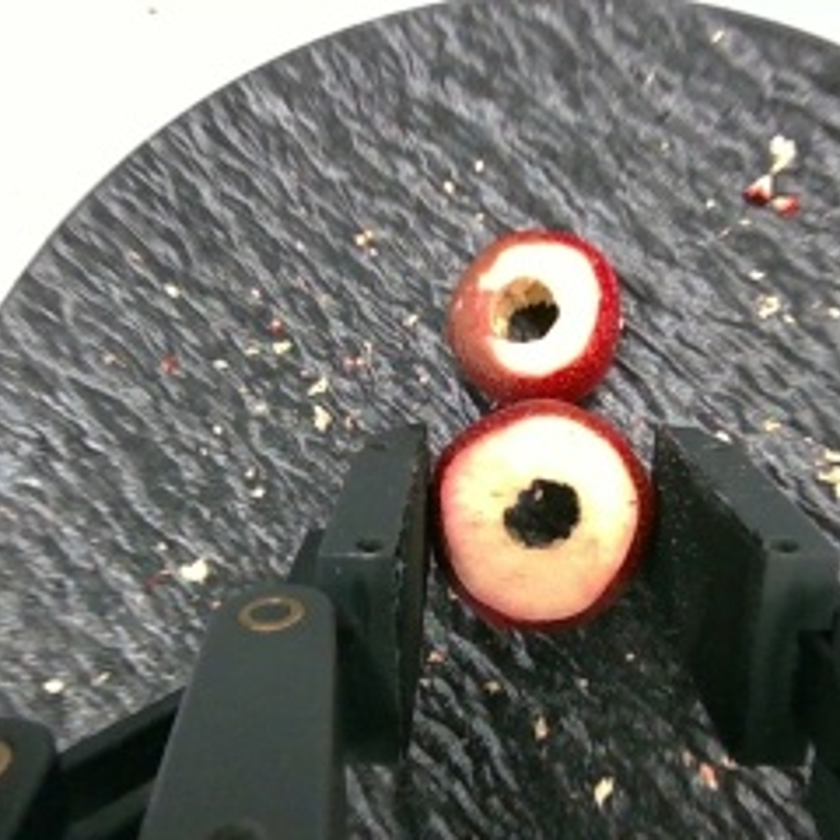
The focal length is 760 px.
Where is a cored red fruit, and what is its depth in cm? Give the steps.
Position in the image: (505, 502)
Opposite edges: (462, 588), (613, 437)
Span in pixels = √((613 - 462)² + (588 - 437)²) = 214 px
True span ≈ 2.6 cm
Depth = focal length × true span / span in pixels = 760 × 2.6 / 214 = 9.2 cm
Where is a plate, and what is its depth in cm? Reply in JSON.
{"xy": [169, 316], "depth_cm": 14.1}
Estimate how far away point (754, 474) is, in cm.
8.4
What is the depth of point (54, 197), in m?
0.168
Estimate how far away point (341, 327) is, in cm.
14.0
